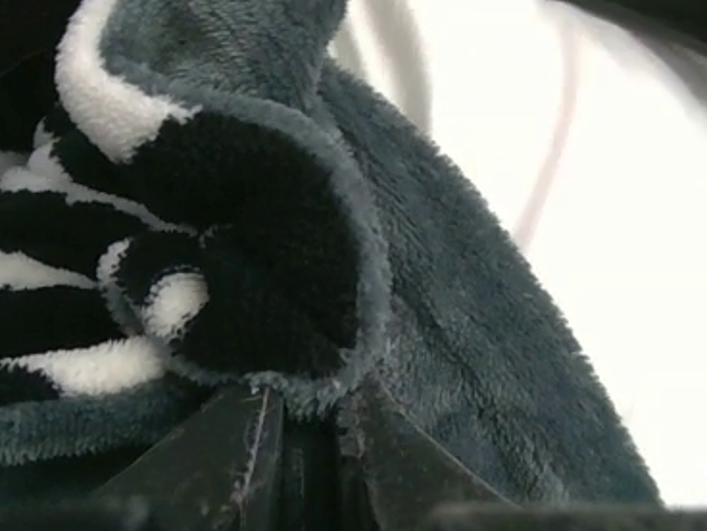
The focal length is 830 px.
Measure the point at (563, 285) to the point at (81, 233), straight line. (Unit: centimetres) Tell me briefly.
It comes to 12.5 centimeters.
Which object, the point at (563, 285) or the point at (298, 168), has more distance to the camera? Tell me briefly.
It's the point at (563, 285).
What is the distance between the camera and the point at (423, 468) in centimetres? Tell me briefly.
I'd say 8.7 centimeters.
